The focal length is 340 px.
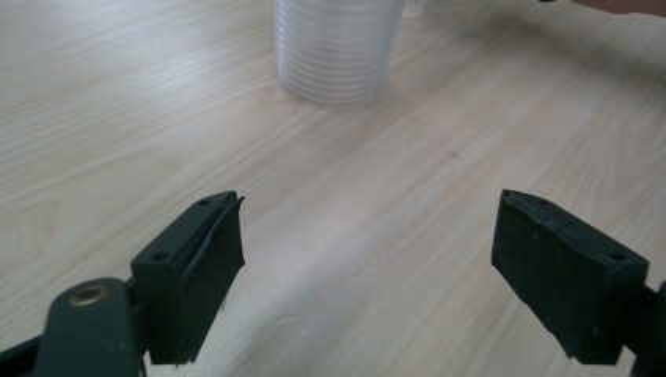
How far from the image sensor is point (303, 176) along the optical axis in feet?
0.57

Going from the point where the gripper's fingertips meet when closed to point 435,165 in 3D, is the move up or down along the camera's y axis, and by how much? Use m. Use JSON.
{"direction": "up", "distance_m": 0.020}

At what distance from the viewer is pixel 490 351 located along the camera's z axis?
135mm

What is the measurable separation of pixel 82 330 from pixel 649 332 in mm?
97

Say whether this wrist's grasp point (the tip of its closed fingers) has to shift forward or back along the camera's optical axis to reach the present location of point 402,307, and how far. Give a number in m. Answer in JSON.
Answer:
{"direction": "forward", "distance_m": 0.028}

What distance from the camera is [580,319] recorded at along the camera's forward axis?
0.07 metres

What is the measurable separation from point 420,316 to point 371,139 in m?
0.10

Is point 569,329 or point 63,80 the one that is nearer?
point 569,329

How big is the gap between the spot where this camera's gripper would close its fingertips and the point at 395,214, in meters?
0.06

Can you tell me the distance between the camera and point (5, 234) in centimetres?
14.1

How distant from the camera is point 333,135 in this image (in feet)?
0.64

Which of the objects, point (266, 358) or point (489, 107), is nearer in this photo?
point (266, 358)

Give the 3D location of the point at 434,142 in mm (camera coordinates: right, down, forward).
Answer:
(59, -28, 201)

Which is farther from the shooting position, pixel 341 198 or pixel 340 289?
pixel 341 198

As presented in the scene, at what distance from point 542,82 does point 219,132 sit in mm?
231

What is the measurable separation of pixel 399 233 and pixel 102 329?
12.8cm

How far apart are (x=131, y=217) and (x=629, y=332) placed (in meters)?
0.17

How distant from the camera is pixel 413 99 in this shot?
22.1 cm

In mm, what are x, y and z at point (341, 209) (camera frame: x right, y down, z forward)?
(4, 10, 166)

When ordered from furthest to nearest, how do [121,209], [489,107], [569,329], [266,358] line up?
1. [489,107]
2. [121,209]
3. [266,358]
4. [569,329]

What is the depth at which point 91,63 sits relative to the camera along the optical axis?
20.8 centimetres

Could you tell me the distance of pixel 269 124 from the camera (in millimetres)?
194

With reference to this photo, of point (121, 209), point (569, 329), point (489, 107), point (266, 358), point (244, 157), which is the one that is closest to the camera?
point (569, 329)

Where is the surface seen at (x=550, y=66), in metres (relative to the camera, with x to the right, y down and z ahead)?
(0.170, -0.096, 0.265)

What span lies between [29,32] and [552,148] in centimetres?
34.0

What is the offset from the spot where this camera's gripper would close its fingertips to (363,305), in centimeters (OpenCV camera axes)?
(0.3, 4.1, 2.7)

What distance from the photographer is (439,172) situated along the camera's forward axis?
18.7 cm
